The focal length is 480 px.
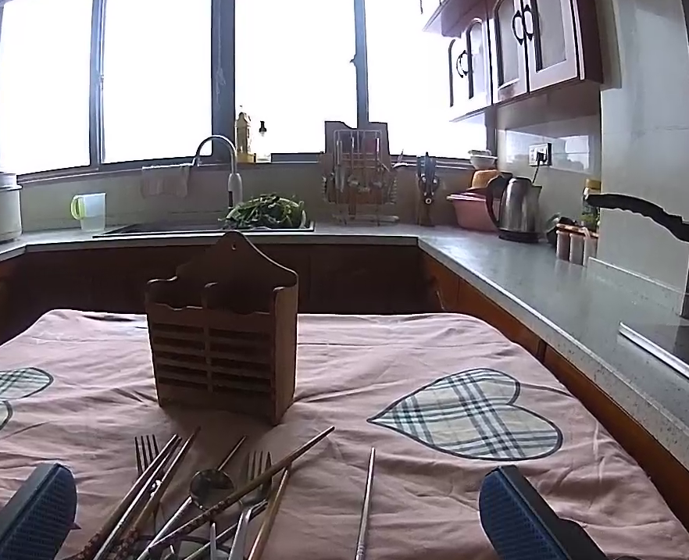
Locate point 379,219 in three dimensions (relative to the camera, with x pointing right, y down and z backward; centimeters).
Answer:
(14.5, -25.0, -197.1)

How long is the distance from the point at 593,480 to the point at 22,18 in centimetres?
306.7

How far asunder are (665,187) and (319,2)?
1951mm

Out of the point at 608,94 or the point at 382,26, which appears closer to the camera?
the point at 608,94

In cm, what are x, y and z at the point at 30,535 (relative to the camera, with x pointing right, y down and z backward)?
(-6.1, 5.0, -7.0)

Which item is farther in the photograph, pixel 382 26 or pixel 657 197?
pixel 382 26

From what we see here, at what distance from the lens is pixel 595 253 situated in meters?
1.12

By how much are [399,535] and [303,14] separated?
238.7 cm

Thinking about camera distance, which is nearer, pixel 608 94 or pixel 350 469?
pixel 350 469

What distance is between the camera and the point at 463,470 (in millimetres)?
384

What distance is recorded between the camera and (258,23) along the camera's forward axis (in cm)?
213.6

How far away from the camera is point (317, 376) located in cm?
58.4

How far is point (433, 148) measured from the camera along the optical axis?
227.4 cm

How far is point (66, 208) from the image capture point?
203.3 centimetres

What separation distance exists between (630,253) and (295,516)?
90.5 cm

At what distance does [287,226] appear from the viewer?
5.764 ft

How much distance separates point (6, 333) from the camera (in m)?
1.38
